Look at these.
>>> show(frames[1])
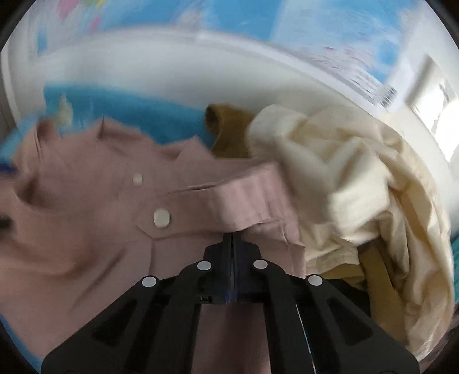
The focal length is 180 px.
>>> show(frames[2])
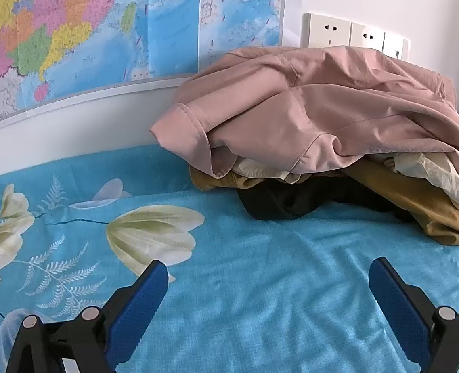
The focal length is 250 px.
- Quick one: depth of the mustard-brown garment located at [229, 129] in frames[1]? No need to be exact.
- 207 millimeters.
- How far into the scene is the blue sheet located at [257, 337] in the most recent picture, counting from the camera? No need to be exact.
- 196 millimeters.
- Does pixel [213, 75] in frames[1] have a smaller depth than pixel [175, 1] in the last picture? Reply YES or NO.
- YES.
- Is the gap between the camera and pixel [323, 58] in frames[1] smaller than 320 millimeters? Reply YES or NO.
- YES.
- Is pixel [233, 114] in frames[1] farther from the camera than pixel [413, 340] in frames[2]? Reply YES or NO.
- YES.
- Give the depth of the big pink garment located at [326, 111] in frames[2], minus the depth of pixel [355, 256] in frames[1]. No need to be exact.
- 152 millimeters.
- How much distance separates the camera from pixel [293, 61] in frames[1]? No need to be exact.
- 157 millimeters.
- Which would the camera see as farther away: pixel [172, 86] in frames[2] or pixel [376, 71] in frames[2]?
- Pixel [172, 86] in frames[2].
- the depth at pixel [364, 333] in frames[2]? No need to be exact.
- 185 millimeters.
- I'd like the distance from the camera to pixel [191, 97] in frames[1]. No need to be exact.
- 232 millimeters.
